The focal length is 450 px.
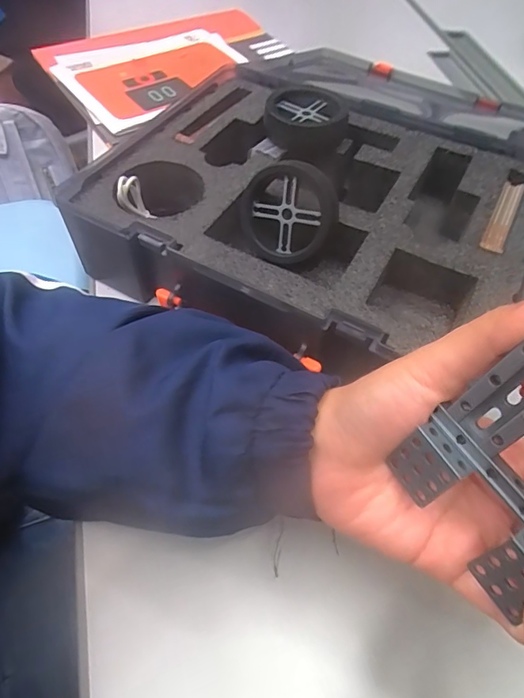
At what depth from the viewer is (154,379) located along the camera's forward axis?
219 mm

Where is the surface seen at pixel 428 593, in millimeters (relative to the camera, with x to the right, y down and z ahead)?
(93, 136, 249)

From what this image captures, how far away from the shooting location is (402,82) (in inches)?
22.18

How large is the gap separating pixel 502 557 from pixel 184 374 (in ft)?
0.497

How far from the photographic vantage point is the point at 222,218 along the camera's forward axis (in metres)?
0.304

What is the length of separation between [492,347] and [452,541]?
0.278 ft

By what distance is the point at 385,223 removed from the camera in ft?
0.995

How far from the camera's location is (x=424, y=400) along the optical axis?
0.580 feet

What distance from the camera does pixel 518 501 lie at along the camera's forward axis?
164mm

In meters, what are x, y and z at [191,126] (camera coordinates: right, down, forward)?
(-0.058, -0.185, 0.372)

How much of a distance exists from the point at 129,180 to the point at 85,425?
0.190 m

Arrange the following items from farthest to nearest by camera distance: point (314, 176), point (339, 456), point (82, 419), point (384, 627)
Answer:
point (314, 176) > point (384, 627) > point (82, 419) > point (339, 456)

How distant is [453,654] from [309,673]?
76 millimetres

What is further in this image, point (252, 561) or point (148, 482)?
point (252, 561)

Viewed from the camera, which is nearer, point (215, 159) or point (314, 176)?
point (314, 176)

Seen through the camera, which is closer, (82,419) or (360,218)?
(82,419)

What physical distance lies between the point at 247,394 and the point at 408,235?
167 millimetres

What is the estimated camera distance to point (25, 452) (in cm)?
22.7

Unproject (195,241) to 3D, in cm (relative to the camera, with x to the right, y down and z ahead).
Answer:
(-4.3, -6.9, 28.8)

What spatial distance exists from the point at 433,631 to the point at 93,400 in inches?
8.48

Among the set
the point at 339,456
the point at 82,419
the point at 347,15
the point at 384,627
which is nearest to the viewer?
the point at 339,456

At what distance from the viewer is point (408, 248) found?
0.948ft

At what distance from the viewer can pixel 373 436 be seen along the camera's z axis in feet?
0.606
